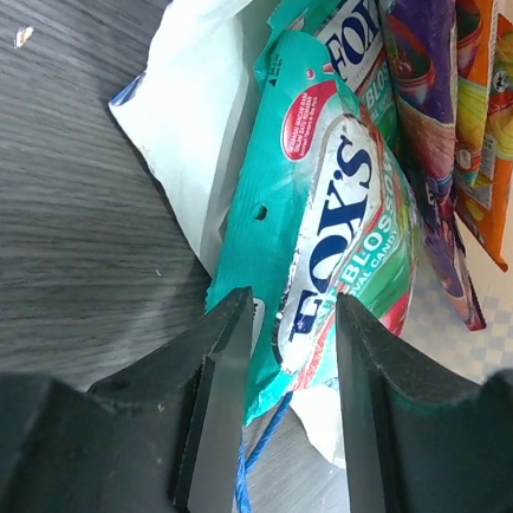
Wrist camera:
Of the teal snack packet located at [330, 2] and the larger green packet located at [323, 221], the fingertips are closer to the larger green packet.
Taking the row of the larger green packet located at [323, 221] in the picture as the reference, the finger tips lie below it.
